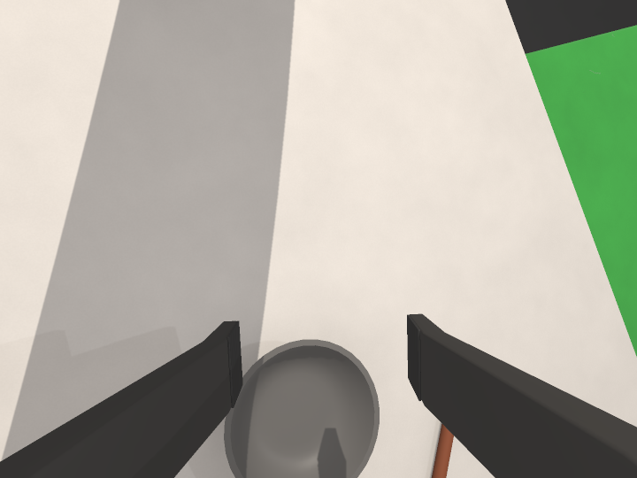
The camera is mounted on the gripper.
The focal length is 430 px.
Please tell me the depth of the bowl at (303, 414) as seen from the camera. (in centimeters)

roughly 22.3cm

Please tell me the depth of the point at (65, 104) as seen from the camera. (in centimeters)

roughly 20.1cm

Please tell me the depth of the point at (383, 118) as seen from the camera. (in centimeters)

roughly 26.3cm

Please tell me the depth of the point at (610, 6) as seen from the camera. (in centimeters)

roughly 150.2cm

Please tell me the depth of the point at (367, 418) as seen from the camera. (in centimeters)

roughly 22.2cm

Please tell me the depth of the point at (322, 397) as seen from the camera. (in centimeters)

roughly 22.8cm

